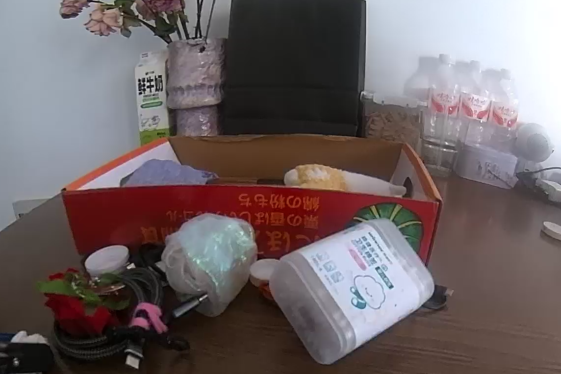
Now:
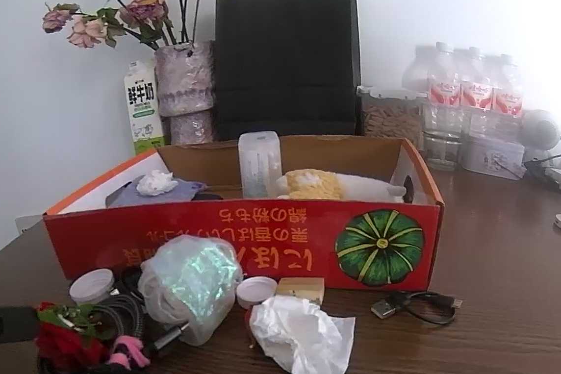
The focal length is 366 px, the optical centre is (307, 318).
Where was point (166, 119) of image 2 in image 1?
[174, 111]
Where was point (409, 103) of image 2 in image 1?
[410, 110]
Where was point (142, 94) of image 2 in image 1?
[152, 86]
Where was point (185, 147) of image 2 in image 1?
[195, 138]
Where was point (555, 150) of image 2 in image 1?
[547, 162]
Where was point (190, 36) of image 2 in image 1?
[203, 32]
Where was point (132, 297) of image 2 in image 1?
[150, 270]
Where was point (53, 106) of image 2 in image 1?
[59, 92]
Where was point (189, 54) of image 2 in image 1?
[201, 49]
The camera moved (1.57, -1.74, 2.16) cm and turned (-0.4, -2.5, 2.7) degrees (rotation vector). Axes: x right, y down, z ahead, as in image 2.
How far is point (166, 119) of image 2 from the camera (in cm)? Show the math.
Same point in image 1: (174, 111)
Lens distortion: too large to triangulate
Depth by eye ≈ 65.0 cm
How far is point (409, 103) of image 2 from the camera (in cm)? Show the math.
Same point in image 1: (410, 110)
Lens distortion: too large to triangulate
Depth by eye ≈ 51.7 cm
